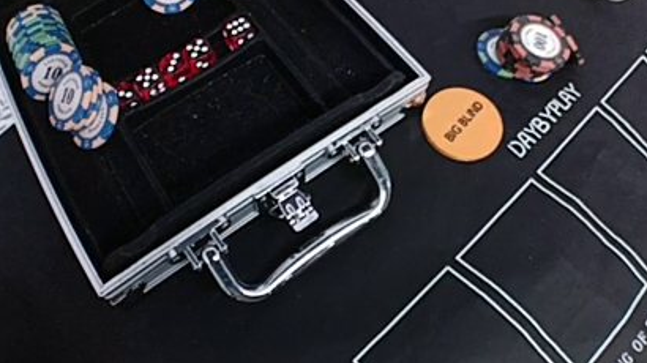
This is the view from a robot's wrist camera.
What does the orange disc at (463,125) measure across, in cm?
4.8 cm.

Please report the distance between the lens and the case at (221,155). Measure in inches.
11.1 in.

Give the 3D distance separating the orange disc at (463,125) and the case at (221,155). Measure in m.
0.139 m.

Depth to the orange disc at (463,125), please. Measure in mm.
312 mm.

